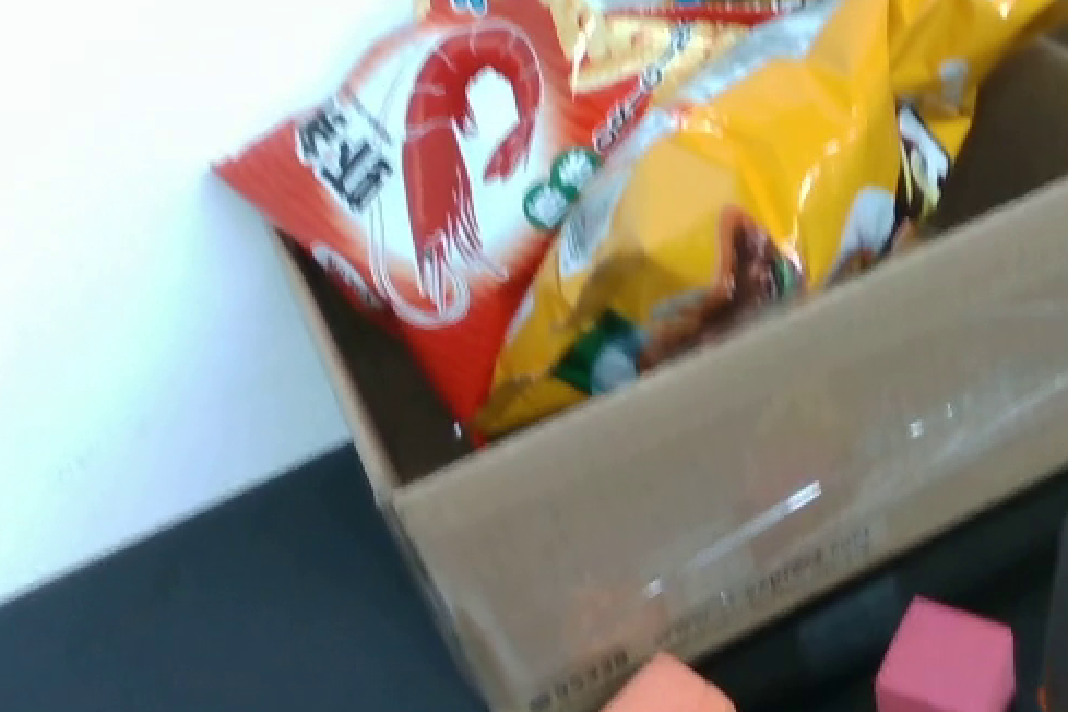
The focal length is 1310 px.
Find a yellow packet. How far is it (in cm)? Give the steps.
Pixel: (778, 173)
Edge pixels: (686, 83), (825, 285)
Apparent size = sqrt((825 - 686)**2 + (285 - 83)**2) = 245 px
Real size ~ 8.0 cm
Distance from the camera = focal length * real size / apparent size = 1310 * 8.0 / 245 = 42.8 cm
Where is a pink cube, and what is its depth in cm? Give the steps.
Pixel: (946, 667)
Edge pixels: (883, 660), (1007, 708)
Apparent size = sqrt((1007 - 883)**2 + (708 - 660)**2) = 133 px
Real size ~ 4.5 cm
Distance from the camera = focal length * real size / apparent size = 1310 * 4.5 / 133 = 44.3 cm
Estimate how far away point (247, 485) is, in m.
0.634
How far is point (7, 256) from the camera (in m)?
0.526
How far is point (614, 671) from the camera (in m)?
0.486
